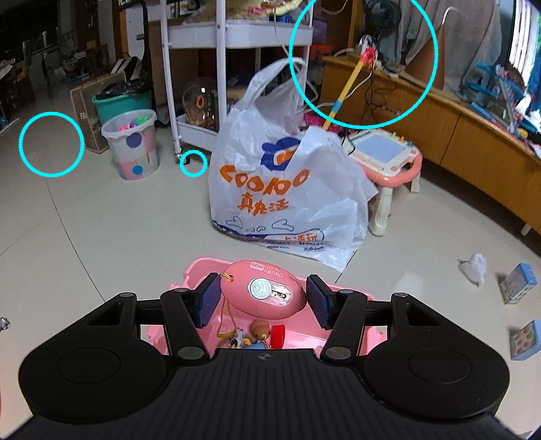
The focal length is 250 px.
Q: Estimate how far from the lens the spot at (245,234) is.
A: around 54.2 cm
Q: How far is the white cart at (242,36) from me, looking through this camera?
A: around 43.9 cm
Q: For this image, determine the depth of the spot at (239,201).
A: around 50.6 cm
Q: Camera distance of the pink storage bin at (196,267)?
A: around 34.1 cm
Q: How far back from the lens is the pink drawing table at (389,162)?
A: around 58.5 cm
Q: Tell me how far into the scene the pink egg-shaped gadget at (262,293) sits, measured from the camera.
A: around 13.6 cm
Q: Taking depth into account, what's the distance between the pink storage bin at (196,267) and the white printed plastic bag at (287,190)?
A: around 21.9 cm
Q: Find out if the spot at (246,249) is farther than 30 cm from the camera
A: yes
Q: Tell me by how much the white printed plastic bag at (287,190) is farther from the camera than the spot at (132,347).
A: around 40.1 cm
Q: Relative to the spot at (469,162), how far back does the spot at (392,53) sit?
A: around 18.0 cm
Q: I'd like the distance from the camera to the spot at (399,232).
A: around 61.6 cm
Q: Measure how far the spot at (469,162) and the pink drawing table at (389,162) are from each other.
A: around 37.4 cm
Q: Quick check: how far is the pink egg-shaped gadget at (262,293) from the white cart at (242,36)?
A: around 53.7 cm
